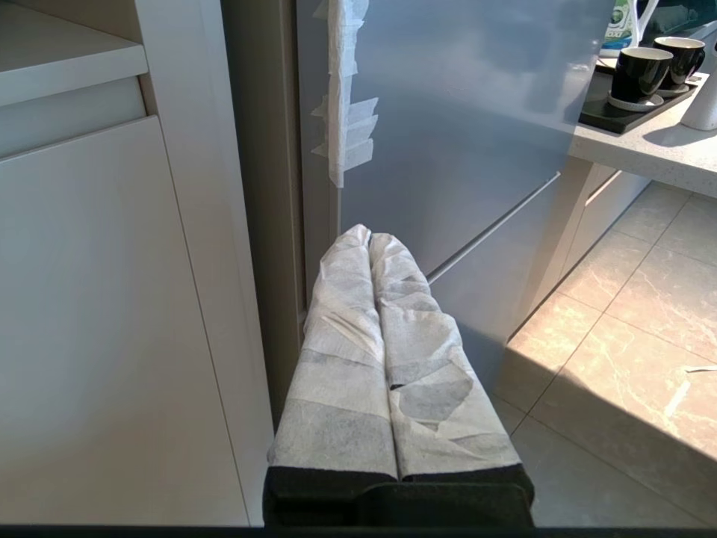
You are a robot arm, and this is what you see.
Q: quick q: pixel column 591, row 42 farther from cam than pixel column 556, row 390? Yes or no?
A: No.
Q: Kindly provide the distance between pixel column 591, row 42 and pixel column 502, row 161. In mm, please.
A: 249
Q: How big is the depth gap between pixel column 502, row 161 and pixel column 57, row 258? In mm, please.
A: 333
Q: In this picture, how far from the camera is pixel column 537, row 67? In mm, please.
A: 633
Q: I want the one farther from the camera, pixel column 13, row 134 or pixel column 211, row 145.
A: pixel column 211, row 145
